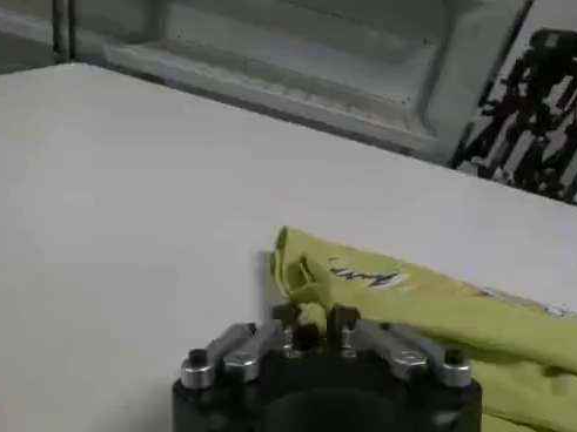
Along the camera's viewing axis, the spot at pixel x=396, y=223 is 14.7 inches out.
The distance between the lens and the spot at pixel x=462, y=130 is 35.1 inches.
From where the picture was taken, the spot at pixel x=34, y=187 is about 10.8 inches away.
Between the spot at pixel x=15, y=411 and the spot at pixel x=116, y=243, the one lying at greater depth is the spot at pixel x=116, y=243.
Seen from the camera, the spot at pixel x=451, y=204 lies at a depth of 17.8 inches.
The Euclidean distance from the spot at pixel x=34, y=187 to the spot at pixel x=451, y=204 measures 16.2 inches.
A string stretched from the spot at pixel x=396, y=223 to the spot at pixel x=462, y=130 would measure 24.9 inches.
In this image, the depth of the spot at pixel x=249, y=113 is roughly 22.4 inches.
